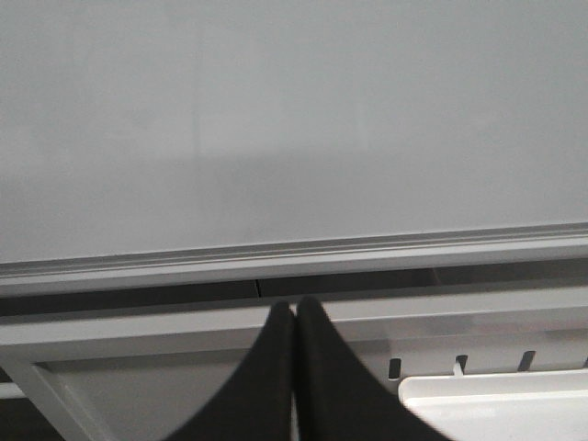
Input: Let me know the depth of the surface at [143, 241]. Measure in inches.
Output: Roughly 8.7 in.
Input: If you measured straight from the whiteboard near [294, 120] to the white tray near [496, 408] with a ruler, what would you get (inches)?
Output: Roughly 8.9 in.
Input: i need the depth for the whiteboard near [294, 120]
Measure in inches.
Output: Roughly 7.3 in.
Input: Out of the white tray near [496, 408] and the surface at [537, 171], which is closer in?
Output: The surface at [537, 171].
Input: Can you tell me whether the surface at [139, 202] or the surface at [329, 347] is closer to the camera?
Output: The surface at [329, 347].
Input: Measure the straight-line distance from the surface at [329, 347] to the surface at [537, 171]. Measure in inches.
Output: Roughly 6.1 in.
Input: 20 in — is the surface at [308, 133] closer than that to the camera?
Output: Yes.
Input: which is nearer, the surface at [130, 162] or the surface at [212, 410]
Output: The surface at [212, 410].
